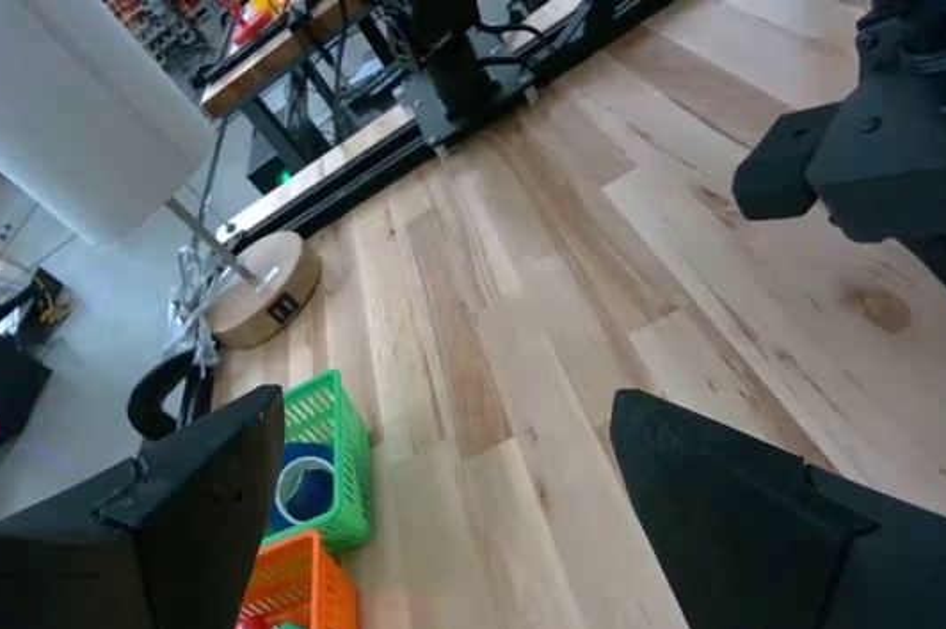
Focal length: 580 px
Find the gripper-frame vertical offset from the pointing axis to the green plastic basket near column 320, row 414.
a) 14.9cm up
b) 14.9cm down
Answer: b) 14.9cm down
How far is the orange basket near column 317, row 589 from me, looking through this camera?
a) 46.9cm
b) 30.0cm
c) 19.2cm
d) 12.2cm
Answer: b) 30.0cm
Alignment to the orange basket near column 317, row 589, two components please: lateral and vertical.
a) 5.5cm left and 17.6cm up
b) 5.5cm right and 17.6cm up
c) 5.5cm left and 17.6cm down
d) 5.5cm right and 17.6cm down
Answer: c) 5.5cm left and 17.6cm down
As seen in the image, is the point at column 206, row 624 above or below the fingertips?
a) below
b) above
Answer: a) below
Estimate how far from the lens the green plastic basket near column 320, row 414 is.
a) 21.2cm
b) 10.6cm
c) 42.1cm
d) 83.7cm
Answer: c) 42.1cm
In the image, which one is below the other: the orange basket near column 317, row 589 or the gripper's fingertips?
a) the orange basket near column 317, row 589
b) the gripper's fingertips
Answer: a) the orange basket near column 317, row 589
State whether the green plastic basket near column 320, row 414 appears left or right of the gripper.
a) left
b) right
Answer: a) left
